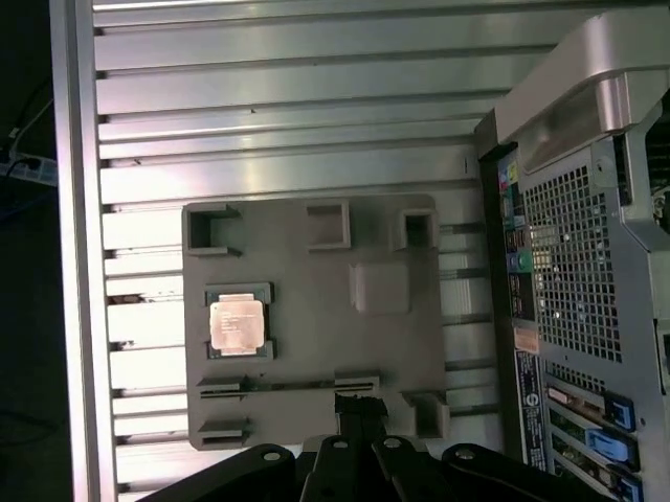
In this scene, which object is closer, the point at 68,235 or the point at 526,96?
the point at 526,96

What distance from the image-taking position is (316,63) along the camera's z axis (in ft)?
1.21

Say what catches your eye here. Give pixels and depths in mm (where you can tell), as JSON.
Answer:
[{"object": "cpu", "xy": [236, 323], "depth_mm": 334}, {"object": "grey holder plate", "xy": [305, 240]}]

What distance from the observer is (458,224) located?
0.36 m

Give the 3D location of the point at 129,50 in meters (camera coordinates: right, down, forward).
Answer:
(-0.181, -0.183, 0.364)

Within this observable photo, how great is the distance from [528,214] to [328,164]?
167 millimetres

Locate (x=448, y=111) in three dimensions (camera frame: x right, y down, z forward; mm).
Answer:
(103, -130, 368)

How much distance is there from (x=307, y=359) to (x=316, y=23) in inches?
11.68

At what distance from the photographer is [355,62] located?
369 millimetres

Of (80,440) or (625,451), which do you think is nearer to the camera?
(625,451)

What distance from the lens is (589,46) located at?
0.673 feet

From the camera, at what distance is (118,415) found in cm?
35.2

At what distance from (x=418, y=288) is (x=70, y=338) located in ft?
0.98

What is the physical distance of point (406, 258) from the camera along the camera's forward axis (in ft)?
1.17

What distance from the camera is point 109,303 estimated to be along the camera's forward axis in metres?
0.36

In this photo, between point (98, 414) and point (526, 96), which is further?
point (98, 414)

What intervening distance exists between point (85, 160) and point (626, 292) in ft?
1.34

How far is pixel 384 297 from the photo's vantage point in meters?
0.21
